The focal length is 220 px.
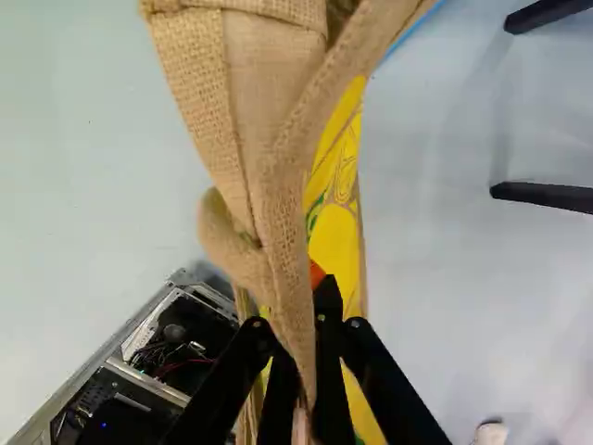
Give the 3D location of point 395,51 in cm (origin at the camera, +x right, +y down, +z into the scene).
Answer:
(19.1, -38.0, 46.1)

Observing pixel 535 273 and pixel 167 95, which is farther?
pixel 535 273

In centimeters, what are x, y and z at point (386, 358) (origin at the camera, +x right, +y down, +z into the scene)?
(3.9, 6.0, 10.5)

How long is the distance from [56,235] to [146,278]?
0.259 metres

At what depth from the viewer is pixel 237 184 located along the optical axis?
0.080 meters

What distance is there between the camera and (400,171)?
54.0cm

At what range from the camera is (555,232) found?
0.600m

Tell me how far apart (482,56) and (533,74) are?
134 millimetres

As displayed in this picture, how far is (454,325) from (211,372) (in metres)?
0.826

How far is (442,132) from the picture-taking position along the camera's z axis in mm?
511

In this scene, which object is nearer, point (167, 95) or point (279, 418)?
point (279, 418)

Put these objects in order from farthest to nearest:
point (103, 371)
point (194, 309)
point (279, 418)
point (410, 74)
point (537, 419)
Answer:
1. point (537, 419)
2. point (194, 309)
3. point (410, 74)
4. point (103, 371)
5. point (279, 418)

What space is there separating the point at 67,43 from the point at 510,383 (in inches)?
64.42

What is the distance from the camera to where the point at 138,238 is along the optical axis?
58.8 centimetres

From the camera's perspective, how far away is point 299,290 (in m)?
0.094

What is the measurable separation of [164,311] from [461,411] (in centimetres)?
111.5

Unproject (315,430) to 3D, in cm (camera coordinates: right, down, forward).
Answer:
(0.4, 7.5, 8.3)

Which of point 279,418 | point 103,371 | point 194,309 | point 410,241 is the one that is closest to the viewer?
point 279,418

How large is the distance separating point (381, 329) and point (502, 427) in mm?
725

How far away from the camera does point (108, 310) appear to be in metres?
0.663

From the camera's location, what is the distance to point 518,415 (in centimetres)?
86.1

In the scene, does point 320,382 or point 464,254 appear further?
point 464,254

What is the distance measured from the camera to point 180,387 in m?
0.529
